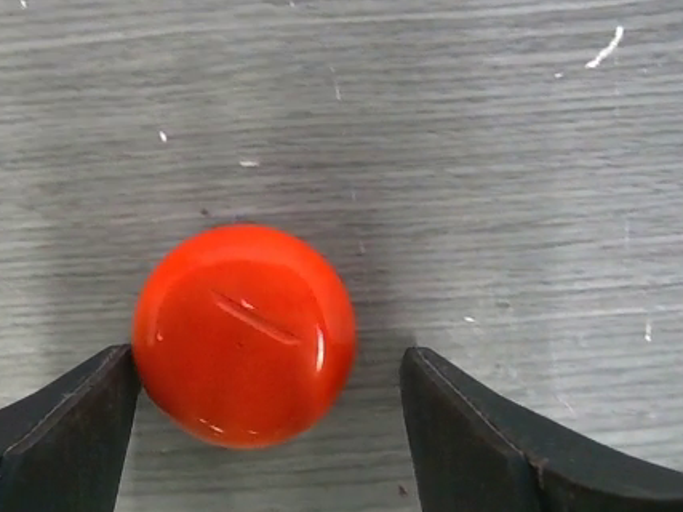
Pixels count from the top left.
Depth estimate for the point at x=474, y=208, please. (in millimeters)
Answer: 154 mm or so.
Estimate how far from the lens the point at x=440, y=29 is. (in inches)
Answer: Depth: 6.0 in.
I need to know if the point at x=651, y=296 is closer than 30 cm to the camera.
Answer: yep
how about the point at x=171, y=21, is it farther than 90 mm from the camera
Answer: yep
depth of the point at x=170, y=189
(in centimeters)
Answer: It's 14.8 cm away.
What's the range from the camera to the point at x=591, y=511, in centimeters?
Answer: About 6.2 cm from the camera.
